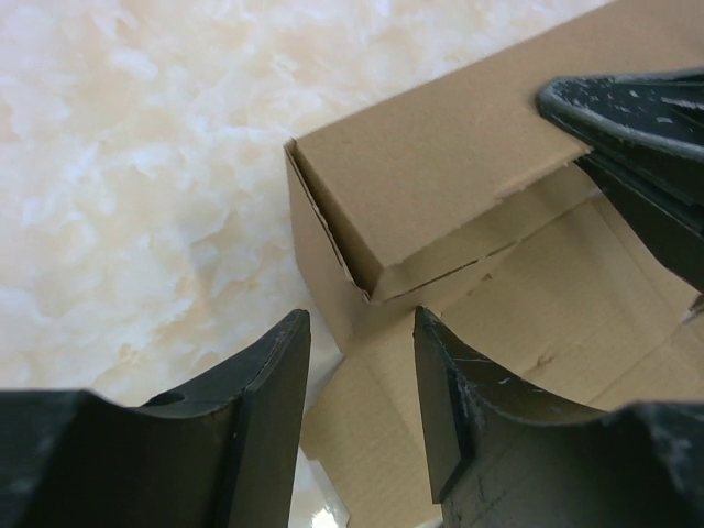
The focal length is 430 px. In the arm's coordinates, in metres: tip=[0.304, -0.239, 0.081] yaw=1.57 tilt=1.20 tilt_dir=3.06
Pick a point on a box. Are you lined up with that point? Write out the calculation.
Box: at (443, 198)
Where the gripper would land if lowered vertically: (360, 319)
Error right in the image ≈ 0.017 m
Error up in the image ≈ 0.026 m
Image right, in the arm's axes = (cos(yaw), sin(yaw)) = (cos(1.57), sin(1.57)) = (0.001, 1.000)
Image up, in the arm's axes = (-sin(yaw), cos(yaw)) = (-1.000, 0.001)
Move = error right * image right + error up * image up = 0.017 * (0.001, 1.000) + 0.026 * (-1.000, 0.001) = (-0.026, 0.017) m
Goal = tip + move = (0.304, -0.239) + (-0.026, 0.017) = (0.278, -0.222) m
Distance to move = sqrt((-0.026)^2 + 0.017^2) = 0.031 m
Lined up (within 0.02 m)? 0.031 >= 0.02, so no
